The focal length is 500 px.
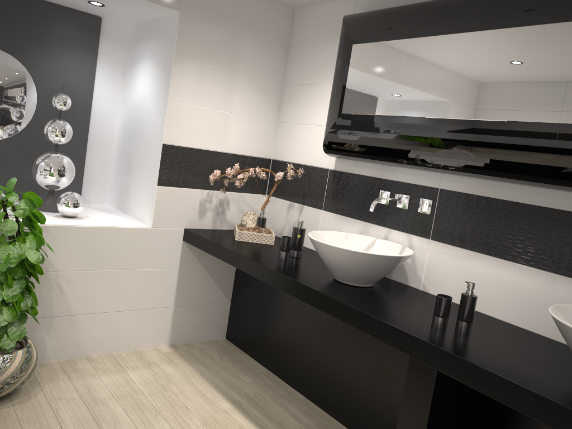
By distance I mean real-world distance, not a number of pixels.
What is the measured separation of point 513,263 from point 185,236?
206 centimetres

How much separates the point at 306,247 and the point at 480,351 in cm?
169

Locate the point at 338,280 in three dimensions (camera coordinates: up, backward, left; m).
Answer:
(-0.43, -2.57, -0.27)

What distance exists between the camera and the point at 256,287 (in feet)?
11.6

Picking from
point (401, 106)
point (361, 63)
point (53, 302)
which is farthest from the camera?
point (53, 302)

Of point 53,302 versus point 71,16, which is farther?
point 71,16

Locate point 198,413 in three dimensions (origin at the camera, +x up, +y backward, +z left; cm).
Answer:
(-117, -269, 48)

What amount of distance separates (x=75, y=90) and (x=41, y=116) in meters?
0.31

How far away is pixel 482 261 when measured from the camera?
7.89 feet

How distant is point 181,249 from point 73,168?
35.3 inches

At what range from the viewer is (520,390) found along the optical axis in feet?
5.19

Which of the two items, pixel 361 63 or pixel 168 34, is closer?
pixel 361 63

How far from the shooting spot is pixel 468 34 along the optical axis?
7.38ft

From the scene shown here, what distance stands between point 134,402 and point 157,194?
126cm

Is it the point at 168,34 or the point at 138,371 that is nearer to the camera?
the point at 138,371

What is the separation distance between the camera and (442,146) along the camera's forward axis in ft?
7.73

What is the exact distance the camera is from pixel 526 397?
157 cm

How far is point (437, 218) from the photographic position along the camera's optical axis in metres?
2.62

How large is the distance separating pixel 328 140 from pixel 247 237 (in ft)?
2.80

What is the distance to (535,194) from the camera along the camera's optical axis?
2.23 metres

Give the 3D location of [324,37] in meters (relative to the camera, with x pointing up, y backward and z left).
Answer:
(1.11, -3.40, -0.26)

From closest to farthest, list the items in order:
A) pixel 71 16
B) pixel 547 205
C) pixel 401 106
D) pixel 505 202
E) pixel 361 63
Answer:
pixel 547 205, pixel 505 202, pixel 401 106, pixel 361 63, pixel 71 16

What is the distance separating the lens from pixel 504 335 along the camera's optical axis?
209cm
